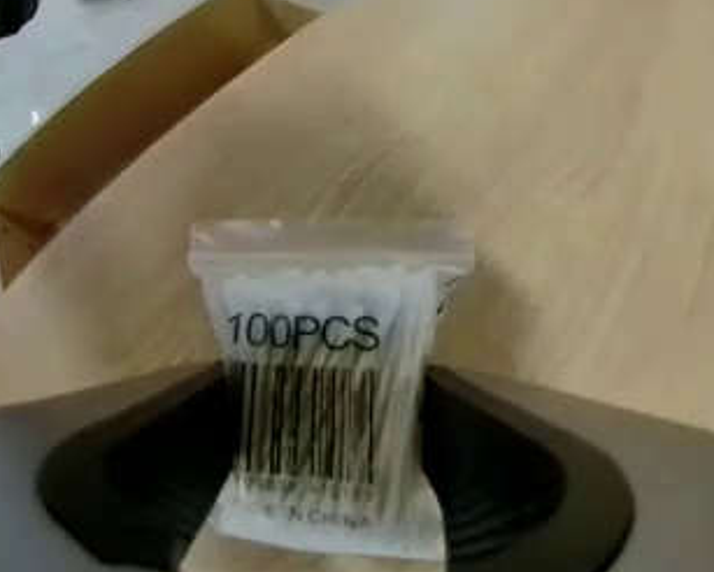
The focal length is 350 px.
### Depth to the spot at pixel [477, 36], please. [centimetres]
approximately 15 cm

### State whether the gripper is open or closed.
The gripper is closed around an object.

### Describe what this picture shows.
Two black gripper fingers hold a clear zip bag of thin white sticks, printed with "100PCS" and a barcode, above a light wood-look surface, with part of a tan, open container-like object at the upper left.

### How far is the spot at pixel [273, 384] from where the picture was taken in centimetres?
approximately 9 cm

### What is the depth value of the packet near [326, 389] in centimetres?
approximately 9 cm

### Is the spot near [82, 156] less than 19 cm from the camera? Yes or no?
no

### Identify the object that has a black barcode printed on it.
A clear plastic bag of thin white sticks, likely cotton swabs

